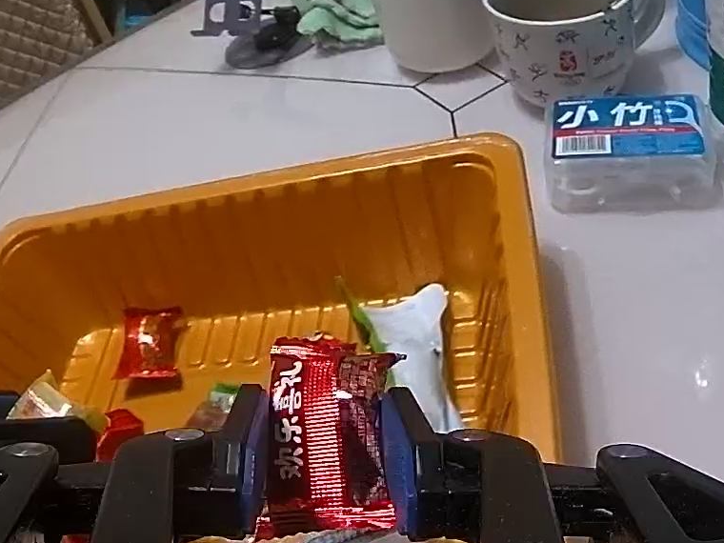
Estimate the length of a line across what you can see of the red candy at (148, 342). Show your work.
True span ≈ 3.6 cm
Edge pixels: (146, 379), (150, 309)
Span in the image = √((150 − 146)² + (379 − 309)²) = 70 px
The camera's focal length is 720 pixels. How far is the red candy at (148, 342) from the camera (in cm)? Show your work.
Depth = focal length × true span ÷ span in the image = 720 × 3.6 ÷ 70 = 37.0 cm
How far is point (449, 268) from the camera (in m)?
0.324
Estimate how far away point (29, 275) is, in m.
0.365
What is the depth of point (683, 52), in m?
0.413
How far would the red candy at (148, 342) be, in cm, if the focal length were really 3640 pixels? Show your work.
Depth = focal length × true span ÷ span in the image = 3640 × 3.6 ÷ 70 = 187.2 cm
